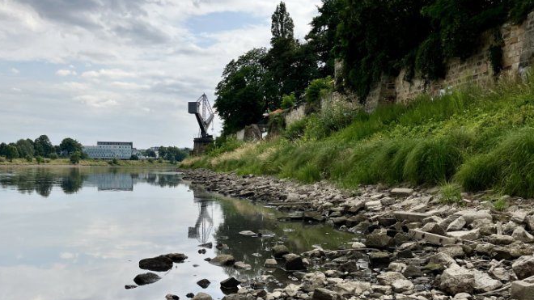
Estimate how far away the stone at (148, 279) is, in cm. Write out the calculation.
Edge pixels: (133, 281), (160, 276)
Actual size: about 31.6 cm
Apparent size = sqrt((160 - 133)^2 + (281 - 276)^2) = 27 px
Focal length: about 420 px
Distance from the camera = focal length * actual size / apparent size = 420 * 31.6 / 27 = 491.6 cm
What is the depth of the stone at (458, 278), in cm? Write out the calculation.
Edge pixels: (438, 279), (475, 280)
Actual size: about 32.4 cm
Apparent size = sqrt((475 - 438)^2 + (280 - 279)^2) = 37 px
Distance from the camera = focal length * actual size / apparent size = 420 * 32.4 / 37 = 367.8 cm
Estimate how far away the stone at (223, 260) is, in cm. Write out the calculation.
Edge pixels: (208, 261), (234, 259)
Actual size: about 35.4 cm
Apparent size = sqrt((234 - 208)^2 + (261 - 259)^2) = 26 px
Distance from the camera = focal length * actual size / apparent size = 420 * 35.4 / 26 = 571.8 cm
